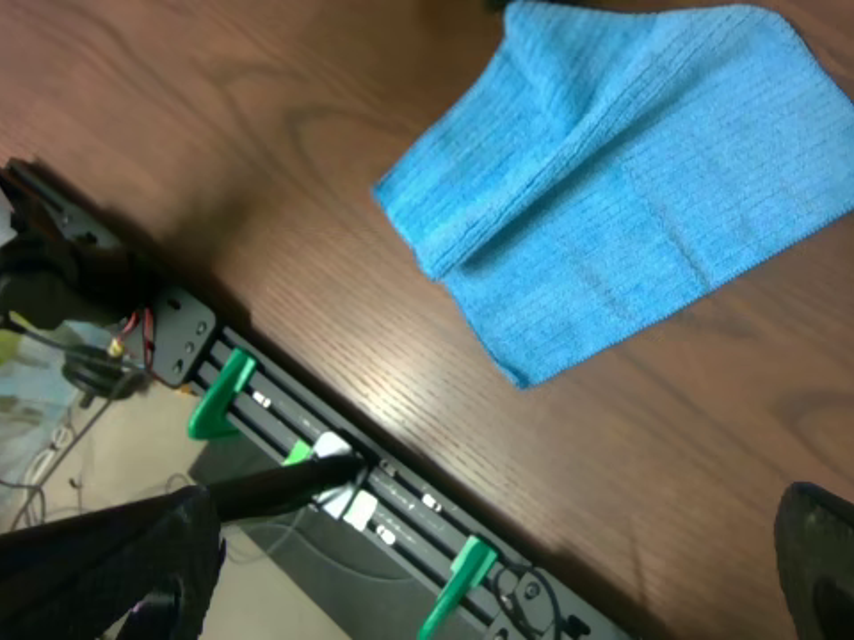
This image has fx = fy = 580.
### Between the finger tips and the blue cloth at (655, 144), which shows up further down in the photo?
the finger tips

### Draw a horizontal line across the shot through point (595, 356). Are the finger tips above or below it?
below

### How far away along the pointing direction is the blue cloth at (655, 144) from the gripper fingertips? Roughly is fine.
about 14 inches

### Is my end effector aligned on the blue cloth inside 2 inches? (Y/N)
N

